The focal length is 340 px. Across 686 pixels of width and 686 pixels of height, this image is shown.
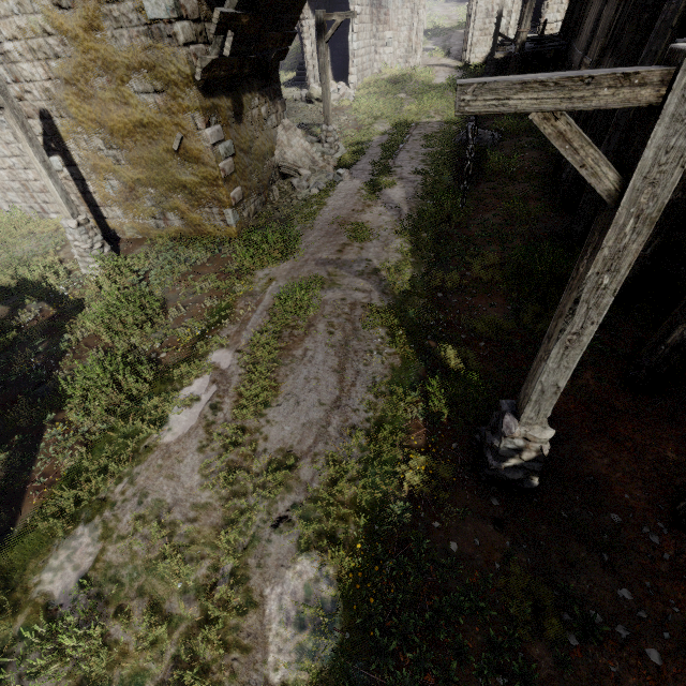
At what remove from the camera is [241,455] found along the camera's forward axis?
5.57 metres

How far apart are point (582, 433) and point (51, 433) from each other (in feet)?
31.0

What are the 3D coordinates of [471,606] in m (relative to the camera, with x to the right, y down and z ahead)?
(1.49, 3.07, 4.00)

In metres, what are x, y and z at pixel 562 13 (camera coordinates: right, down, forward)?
(14.21, -21.37, 22.23)

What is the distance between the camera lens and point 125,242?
11.8 metres

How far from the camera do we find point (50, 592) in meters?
4.34

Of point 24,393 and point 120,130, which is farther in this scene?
point 120,130

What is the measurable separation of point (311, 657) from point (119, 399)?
5605mm

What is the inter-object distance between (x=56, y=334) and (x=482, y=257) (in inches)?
450

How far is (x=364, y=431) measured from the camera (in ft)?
18.7

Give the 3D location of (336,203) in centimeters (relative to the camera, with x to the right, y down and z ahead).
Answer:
(-24, -484, 1186)

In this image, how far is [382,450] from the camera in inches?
215

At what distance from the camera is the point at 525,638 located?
3797 mm

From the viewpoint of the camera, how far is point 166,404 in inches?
249

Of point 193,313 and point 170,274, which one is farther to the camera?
point 170,274

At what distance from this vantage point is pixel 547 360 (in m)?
3.57

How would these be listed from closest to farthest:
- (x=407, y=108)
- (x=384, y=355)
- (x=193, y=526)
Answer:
(x=193, y=526) < (x=384, y=355) < (x=407, y=108)

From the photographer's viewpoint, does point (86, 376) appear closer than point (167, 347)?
Yes

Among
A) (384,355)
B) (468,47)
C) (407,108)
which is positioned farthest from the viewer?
(468,47)

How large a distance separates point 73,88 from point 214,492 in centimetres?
1110

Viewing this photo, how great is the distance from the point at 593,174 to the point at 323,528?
4.80m

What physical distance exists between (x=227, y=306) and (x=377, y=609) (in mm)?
6924

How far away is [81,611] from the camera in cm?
418
